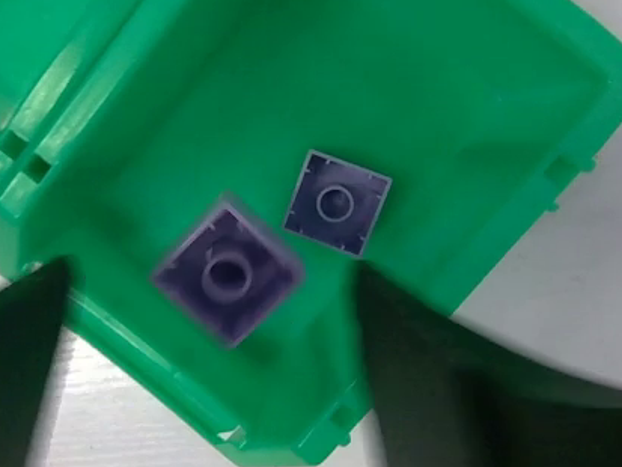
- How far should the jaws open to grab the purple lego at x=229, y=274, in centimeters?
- ~4.3 centimeters
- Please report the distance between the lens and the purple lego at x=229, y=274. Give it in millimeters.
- ~227 millimeters
